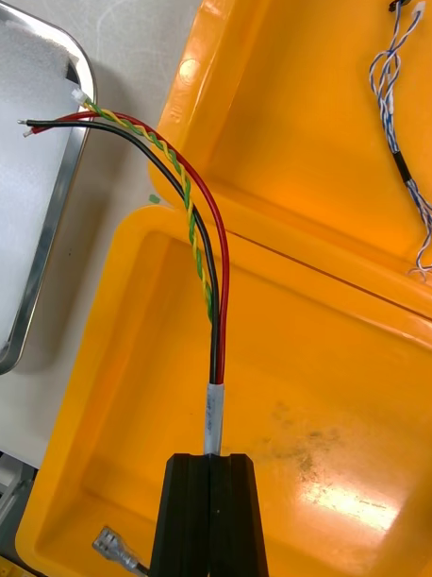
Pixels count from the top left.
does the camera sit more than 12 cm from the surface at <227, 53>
yes

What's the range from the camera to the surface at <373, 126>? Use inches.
9.1 in

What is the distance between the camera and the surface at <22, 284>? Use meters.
0.292 m

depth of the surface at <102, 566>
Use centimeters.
29.8 cm

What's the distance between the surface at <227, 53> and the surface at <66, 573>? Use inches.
14.9 in

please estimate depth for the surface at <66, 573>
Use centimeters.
28.8 cm

